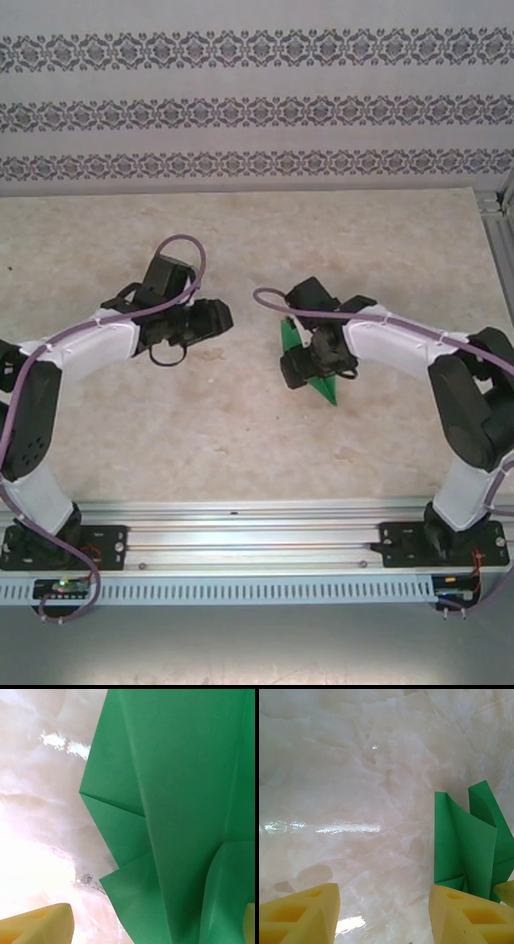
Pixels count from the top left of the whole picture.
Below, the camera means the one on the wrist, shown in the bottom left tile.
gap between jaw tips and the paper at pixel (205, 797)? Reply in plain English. The distance from the fingertips to the paper at pixel (205, 797) is 49 mm.
